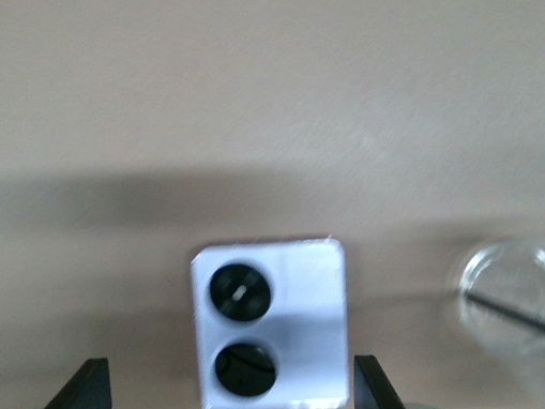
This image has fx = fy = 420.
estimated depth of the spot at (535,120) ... 22 centimeters
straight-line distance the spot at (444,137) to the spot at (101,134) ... 18 centimeters
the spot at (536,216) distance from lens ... 22 centimeters
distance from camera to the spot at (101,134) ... 21 centimeters
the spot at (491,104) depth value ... 22 centimeters
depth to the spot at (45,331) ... 21 centimeters
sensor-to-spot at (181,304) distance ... 22 centimeters
